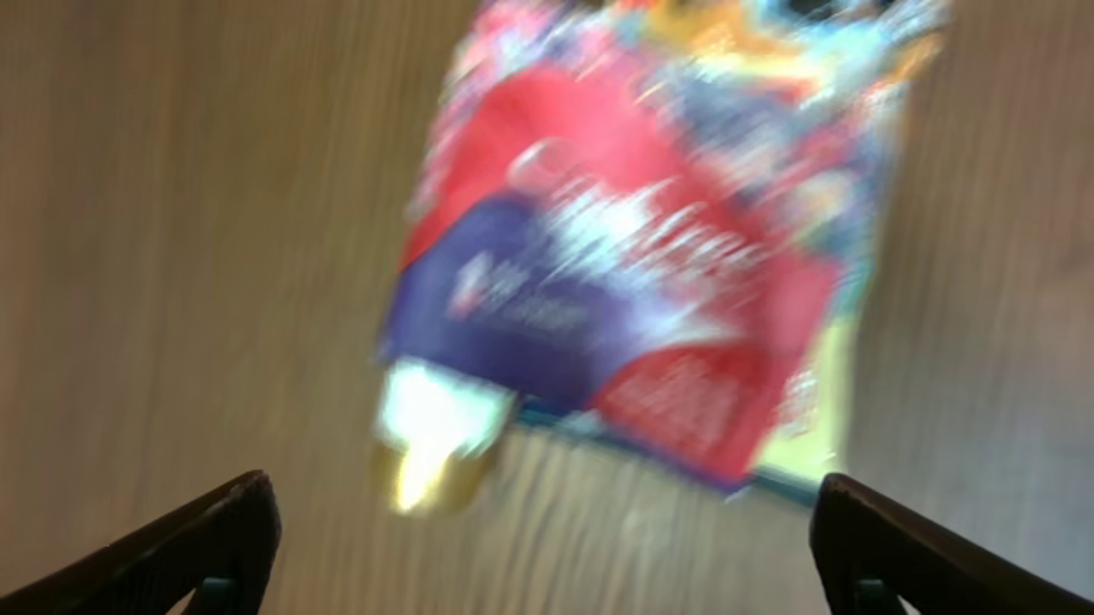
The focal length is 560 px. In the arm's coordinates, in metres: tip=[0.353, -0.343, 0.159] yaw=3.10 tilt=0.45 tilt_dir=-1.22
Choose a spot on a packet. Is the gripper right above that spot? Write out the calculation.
Packet: at (640, 253)
Spot straight below the gripper: (591, 408)
Offset right in the picture: about 0.015 m
Offset up in the picture: about 0.050 m
Picture right, in the arm's axes = (cos(yaw), sin(yaw)) = (cos(3.10), sin(3.10)) = (-0.999, 0.042)
Picture up, in the arm's axes = (-sin(yaw), cos(yaw)) = (-0.042, -0.999)
Move = offset right * picture right + offset up * picture up = 0.015 * (-0.999, 0.042) + 0.050 * (-0.042, -0.999) = (-0.017, -0.049) m
Goal = tip + move = (0.353, -0.343) + (-0.017, -0.049) = (0.336, -0.392) m
Distance to move = sqrt((-0.017)^2 + (-0.049)^2) = 0.052 m
Lined up (within 0.02 m)? 0.052 >= 0.02, so no
